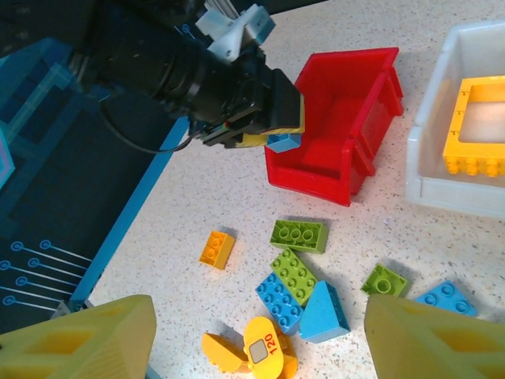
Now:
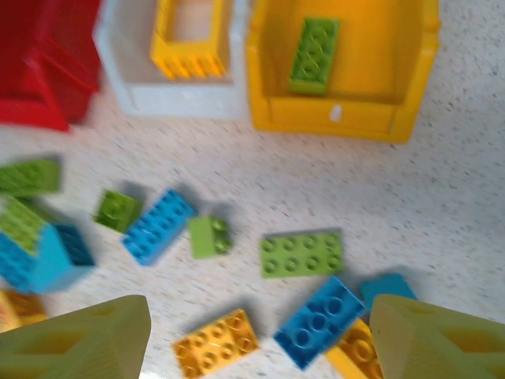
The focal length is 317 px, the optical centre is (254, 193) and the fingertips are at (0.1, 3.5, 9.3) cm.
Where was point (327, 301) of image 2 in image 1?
out of view
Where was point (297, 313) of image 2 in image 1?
out of view
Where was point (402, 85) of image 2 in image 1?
out of view
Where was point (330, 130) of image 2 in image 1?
out of view
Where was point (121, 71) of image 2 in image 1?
[419, 165]
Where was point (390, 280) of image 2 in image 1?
out of view
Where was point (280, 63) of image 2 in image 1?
out of view
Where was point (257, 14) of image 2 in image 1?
out of view
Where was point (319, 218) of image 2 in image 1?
out of view
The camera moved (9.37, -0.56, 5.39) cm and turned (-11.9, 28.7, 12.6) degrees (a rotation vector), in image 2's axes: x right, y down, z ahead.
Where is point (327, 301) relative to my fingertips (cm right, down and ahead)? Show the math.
In image 1: out of view, so can't triangulate
Depth by eye: about 22.3 cm
Right of the camera = (x - centre x) * depth / focal length = (327 - 254) * 22.3 / 317 = 5.1 cm
Down from the camera = (y - centre y) * depth / focal length = (301 - 193) * 22.3 / 317 = 7.6 cm
From the fingertips = (right, down, depth) - fingertips = (5.1, 7.6, 22.3) - (0.1, 3.5, 9.3) = (5.0, 4.1, 13.0) cm
Between the fingers? no
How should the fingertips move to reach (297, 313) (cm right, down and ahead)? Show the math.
In image 1: out of view, so can't triangulate
Depth by eye: about 22.5 cm
Right of the camera = (x - centre x) * depth / focal length = (297 - 254) * 22.5 / 317 = 3.1 cm
Down from the camera = (y - centre y) * depth / focal length = (313 - 193) * 22.5 / 317 = 8.5 cm
From the fingertips = (right, down, depth) - fingertips = (3.1, 8.5, 22.5) - (0.1, 3.5, 9.3) = (3.0, 5.0, 13.2) cm
Between the fingers? no
